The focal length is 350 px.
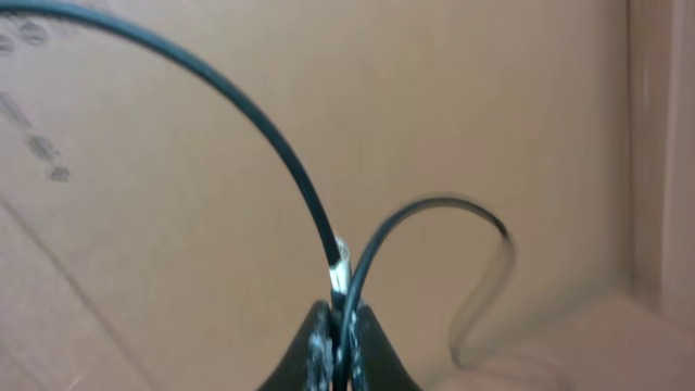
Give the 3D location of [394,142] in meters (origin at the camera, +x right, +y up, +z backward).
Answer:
(0.046, 0.053, -0.352)

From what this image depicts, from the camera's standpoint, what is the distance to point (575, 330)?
47.1cm

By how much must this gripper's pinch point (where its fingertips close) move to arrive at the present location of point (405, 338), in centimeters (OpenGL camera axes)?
(7.2, -14.4, -34.6)

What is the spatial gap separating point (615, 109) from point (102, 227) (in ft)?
1.81

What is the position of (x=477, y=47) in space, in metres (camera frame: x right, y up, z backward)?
(0.125, 0.145, -0.341)

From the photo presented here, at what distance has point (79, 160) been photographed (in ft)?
0.95

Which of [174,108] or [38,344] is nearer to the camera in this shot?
[174,108]

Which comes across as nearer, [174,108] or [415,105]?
[174,108]

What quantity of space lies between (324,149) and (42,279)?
280mm

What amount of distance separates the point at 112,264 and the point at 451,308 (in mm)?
376

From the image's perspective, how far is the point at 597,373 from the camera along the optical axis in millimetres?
414

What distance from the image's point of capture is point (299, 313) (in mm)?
389

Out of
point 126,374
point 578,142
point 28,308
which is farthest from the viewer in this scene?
point 578,142

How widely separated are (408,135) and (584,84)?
212 mm

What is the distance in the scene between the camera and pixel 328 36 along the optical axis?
0.30 metres

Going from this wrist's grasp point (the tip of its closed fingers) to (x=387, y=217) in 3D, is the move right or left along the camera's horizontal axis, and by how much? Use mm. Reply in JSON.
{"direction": "right", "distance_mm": 42}

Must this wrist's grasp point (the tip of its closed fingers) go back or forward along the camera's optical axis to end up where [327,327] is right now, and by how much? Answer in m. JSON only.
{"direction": "back", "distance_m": 0.017}

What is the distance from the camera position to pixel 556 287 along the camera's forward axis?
0.48 meters

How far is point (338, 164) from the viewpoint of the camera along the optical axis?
34.5cm

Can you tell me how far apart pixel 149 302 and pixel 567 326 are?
520mm

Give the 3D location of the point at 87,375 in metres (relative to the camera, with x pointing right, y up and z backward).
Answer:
(-0.267, -0.183, -0.356)

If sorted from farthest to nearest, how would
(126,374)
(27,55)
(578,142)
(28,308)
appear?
(578,142) → (126,374) → (28,308) → (27,55)

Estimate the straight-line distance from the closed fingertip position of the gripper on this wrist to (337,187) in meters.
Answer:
0.26

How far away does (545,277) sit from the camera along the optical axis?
46.6 cm

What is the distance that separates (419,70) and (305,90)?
111mm

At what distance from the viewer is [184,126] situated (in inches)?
11.82

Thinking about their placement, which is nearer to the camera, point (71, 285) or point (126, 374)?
point (71, 285)
